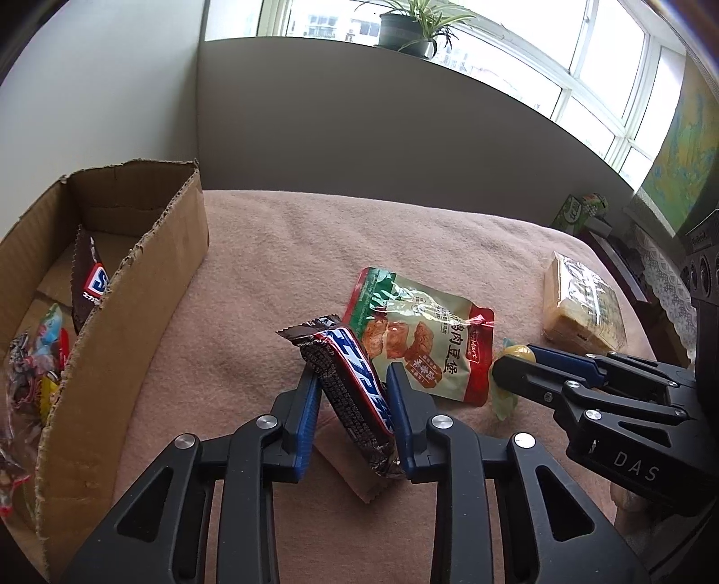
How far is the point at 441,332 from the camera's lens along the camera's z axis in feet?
0.503

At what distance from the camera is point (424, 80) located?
45.8 cm

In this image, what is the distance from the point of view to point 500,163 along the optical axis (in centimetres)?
61.5

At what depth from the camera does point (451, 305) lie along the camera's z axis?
0.176 m

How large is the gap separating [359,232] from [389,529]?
8.08 inches

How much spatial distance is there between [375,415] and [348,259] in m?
0.121

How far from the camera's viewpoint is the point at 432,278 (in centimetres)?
20.1

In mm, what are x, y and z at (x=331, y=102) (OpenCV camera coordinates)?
(-50, -427, 493)

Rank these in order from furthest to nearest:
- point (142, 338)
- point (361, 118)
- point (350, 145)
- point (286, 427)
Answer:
point (350, 145) > point (361, 118) > point (142, 338) > point (286, 427)

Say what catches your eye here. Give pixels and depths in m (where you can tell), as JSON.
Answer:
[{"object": "brown chocolate bar", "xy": [348, 382], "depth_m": 0.103}, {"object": "potted plant", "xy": [404, 27]}, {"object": "pink sachet", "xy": [354, 481], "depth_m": 0.105}, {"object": "pink cloth", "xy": [279, 251], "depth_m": 0.189}, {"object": "cardboard box", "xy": [134, 287], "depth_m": 0.089}]

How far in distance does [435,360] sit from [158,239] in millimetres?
154

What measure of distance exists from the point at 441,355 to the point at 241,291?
4.89 inches

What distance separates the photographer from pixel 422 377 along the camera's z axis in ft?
0.466

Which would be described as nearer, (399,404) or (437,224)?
(399,404)

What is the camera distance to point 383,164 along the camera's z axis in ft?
2.032

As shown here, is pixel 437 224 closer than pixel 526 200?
Yes

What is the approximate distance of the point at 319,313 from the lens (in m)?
0.162

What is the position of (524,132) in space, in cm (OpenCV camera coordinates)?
(45.4, -44.3, 53.9)
